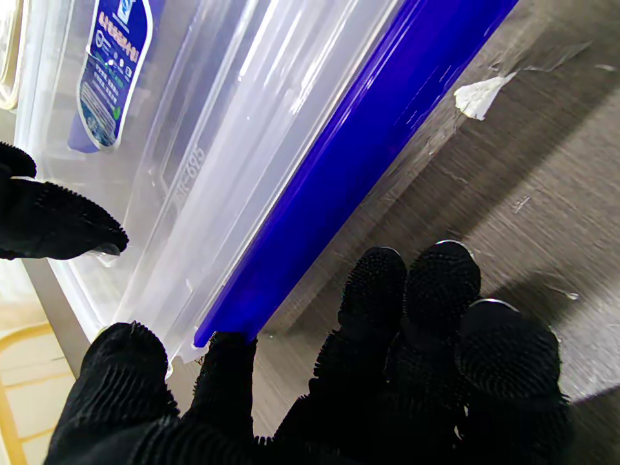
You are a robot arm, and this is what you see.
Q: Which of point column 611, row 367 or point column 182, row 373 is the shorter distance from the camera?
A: point column 611, row 367
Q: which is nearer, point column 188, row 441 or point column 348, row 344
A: point column 188, row 441
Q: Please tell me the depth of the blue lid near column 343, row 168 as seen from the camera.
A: 10.2cm
